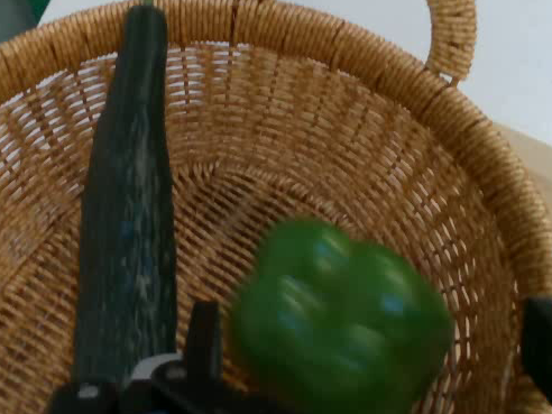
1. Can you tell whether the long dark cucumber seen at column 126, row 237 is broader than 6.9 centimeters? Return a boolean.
false
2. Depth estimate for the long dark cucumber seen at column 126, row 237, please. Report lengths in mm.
~235 millimeters
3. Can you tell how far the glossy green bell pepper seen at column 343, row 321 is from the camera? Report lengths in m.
~0.230 meters
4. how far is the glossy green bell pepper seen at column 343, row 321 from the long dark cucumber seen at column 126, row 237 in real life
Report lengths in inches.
~3.1 inches
